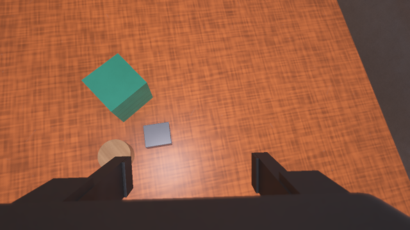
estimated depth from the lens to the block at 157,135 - 0.264 m
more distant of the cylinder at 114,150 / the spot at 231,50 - The spot at 231,50
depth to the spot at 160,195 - 0.262 m
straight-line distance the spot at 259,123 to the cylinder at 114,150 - 0.189 m
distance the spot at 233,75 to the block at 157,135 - 0.138 m
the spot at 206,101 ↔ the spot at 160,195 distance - 0.134 m
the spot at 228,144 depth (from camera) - 0.286 m
